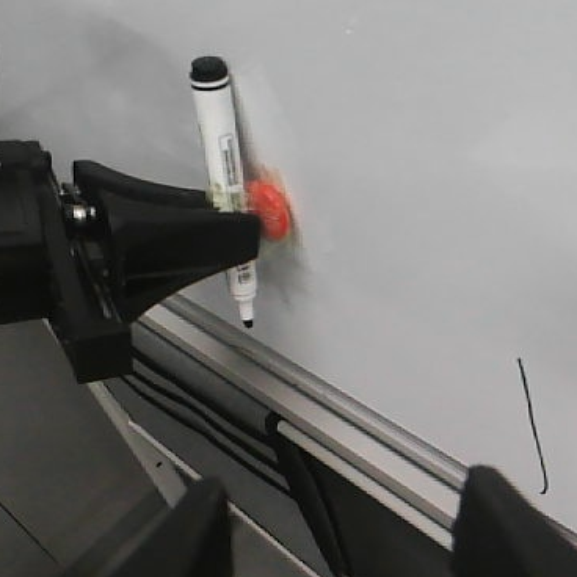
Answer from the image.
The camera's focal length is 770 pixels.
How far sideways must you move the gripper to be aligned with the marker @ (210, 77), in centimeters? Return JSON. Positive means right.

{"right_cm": -5.2}

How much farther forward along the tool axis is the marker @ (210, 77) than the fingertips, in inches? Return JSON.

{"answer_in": 8.7}

